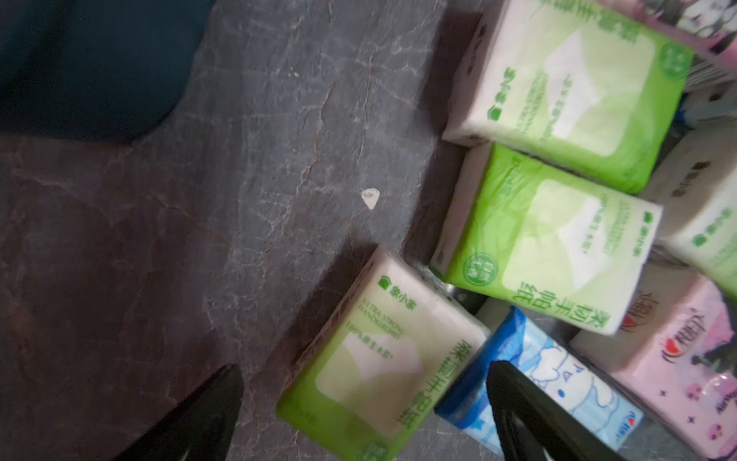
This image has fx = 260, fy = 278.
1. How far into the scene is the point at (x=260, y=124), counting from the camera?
11.3 cm.
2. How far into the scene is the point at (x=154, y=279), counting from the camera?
11.9 cm.
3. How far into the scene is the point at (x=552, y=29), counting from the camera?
8.7 cm.
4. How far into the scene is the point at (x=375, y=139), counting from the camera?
11.6 cm.
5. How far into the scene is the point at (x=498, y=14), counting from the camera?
8.8 cm.
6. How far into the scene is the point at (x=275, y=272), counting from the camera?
12.1 cm.
